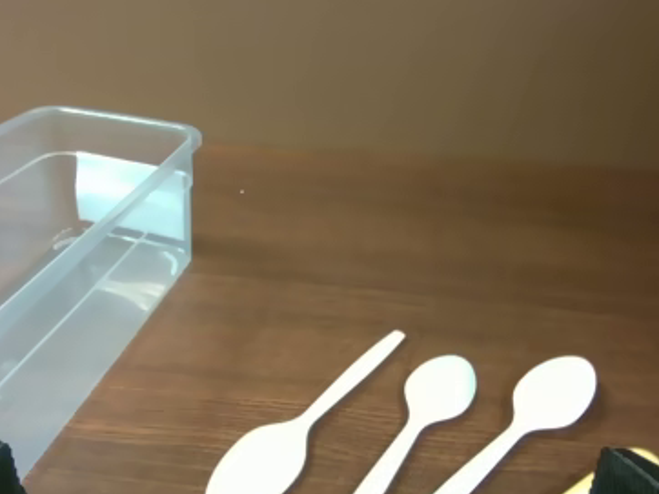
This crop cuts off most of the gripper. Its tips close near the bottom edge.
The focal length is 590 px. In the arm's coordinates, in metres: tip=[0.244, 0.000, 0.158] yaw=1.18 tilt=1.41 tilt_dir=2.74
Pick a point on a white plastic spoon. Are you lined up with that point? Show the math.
White plastic spoon: pixel (554, 392)
Spot straight below the gripper: below the picture
Error right in the picture ~ 0.153 m
Error up in the picture ~ 0.178 m
Picture right, in the arm's axes = (cos(yaw), sin(yaw)) = (cos(1.18), sin(1.18)) = (0.381, 0.925)
Picture up, in the arm's axes = (-sin(yaw), cos(yaw)) = (-0.925, 0.381)
Move = error right * picture right + error up * picture up = 0.153 * (0.381, 0.925) + 0.178 * (-0.925, 0.381) = (-0.106, 0.209) m
Target = tip + move = (0.244, 0.000) + (-0.106, 0.209) = (0.138, 0.209) m
Distance to move = sqrt((-0.106)**2 + 0.209**2) = 0.234 m
Lined up (within 0.02 m)? 0.234 >= 0.02, so no
